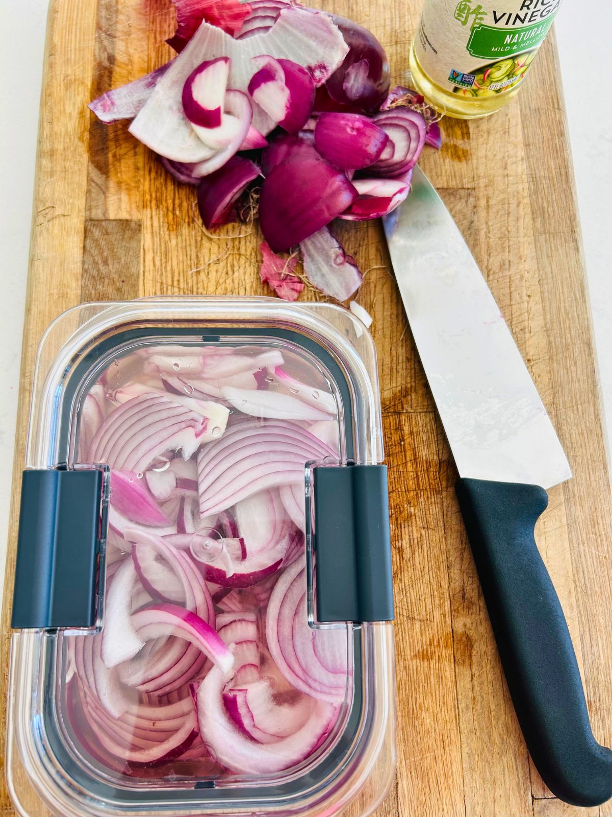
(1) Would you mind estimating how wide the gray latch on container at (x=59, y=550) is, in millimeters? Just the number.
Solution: 32
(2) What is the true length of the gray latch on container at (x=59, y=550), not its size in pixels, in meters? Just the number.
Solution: 0.062
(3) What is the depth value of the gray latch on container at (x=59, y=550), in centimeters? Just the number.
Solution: 38.3
